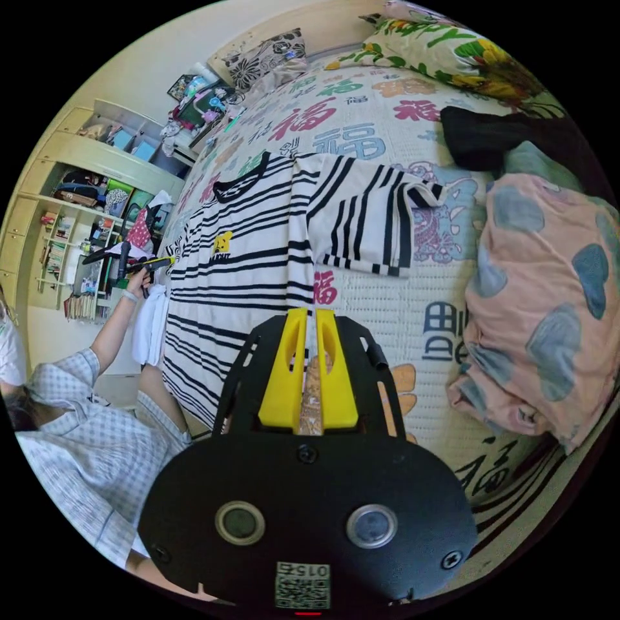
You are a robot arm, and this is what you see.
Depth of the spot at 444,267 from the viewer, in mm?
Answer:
About 168 millimetres.
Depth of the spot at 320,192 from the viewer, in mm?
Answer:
About 252 millimetres.
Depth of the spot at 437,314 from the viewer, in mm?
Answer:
About 170 millimetres.
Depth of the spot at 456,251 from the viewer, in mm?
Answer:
About 161 millimetres.
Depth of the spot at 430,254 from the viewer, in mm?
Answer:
About 176 millimetres.
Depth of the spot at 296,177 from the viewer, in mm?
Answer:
About 272 millimetres.
